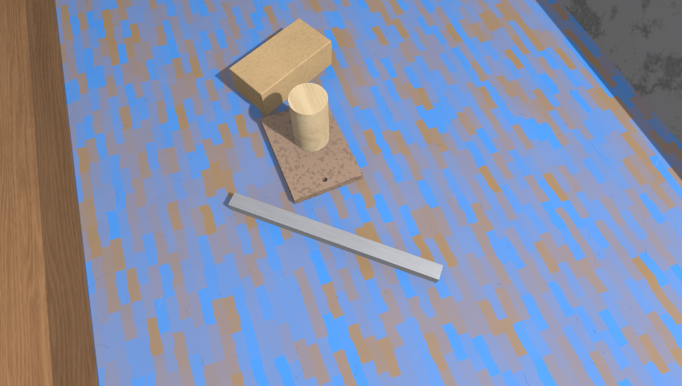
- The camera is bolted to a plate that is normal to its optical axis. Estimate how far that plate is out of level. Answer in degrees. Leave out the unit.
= 26
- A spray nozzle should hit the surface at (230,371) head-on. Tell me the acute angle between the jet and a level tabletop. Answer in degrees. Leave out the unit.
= 90
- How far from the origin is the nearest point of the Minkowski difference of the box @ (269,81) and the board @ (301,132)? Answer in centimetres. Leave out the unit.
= 0.8
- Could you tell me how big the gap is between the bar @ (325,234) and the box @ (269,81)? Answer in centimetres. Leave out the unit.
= 10.3
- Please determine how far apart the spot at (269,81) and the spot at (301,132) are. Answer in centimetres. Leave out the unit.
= 7.7
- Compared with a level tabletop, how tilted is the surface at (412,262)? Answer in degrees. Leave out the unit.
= 0
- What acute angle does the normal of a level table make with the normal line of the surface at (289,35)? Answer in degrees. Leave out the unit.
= 0
